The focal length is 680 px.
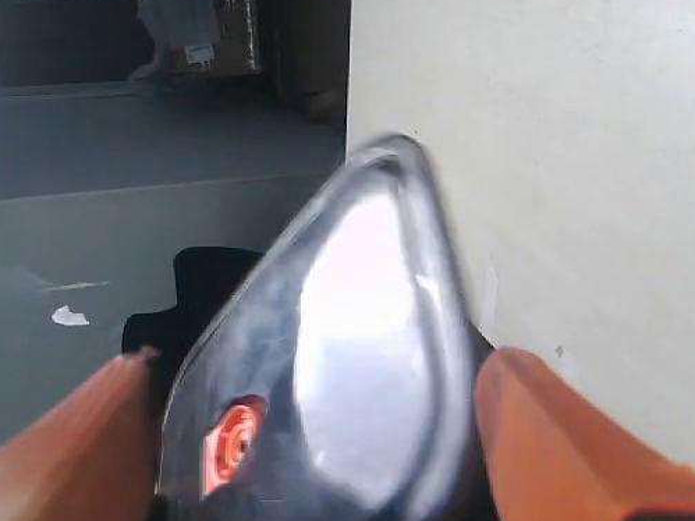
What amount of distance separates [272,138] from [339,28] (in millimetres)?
355

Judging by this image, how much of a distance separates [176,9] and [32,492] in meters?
1.931

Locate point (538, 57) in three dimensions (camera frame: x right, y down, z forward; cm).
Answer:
(13.1, -14.0, 47.1)

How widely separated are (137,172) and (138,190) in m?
0.119

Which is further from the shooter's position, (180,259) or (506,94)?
(180,259)

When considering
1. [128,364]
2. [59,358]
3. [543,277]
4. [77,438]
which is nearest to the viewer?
[77,438]

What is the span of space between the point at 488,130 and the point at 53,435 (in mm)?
499

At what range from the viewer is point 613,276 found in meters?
0.424

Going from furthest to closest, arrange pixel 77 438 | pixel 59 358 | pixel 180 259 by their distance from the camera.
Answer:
pixel 59 358 > pixel 180 259 > pixel 77 438

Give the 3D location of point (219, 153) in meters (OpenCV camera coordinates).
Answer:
(-0.339, -0.282, 1.792)

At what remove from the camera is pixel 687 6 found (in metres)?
0.344

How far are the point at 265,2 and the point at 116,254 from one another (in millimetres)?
799

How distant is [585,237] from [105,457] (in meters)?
0.400

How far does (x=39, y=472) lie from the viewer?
0.079 meters

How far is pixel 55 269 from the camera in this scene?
1556 mm

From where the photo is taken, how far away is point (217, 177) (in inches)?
64.18

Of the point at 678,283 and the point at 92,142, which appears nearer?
the point at 678,283

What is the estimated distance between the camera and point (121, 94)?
7.803 ft

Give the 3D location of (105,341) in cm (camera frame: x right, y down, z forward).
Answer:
(-57.7, 19.3, 164.0)

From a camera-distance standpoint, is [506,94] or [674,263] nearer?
[674,263]

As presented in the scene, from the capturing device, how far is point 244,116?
212.7 centimetres

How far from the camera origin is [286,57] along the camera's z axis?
6.254 feet

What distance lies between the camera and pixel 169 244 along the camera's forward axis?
1.609 meters
